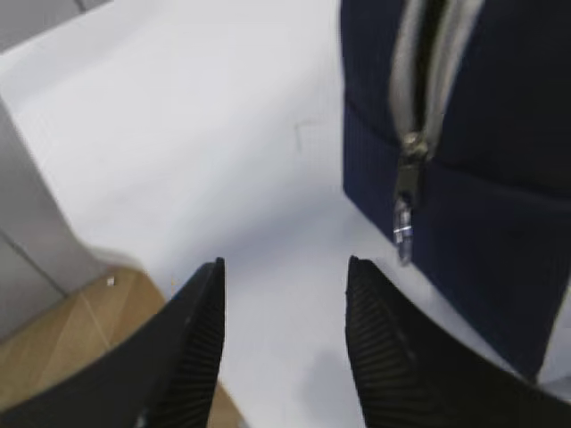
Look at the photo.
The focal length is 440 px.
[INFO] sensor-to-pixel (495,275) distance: 0.164 meters
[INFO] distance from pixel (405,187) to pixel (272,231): 0.116 meters
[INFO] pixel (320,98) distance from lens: 0.356 meters
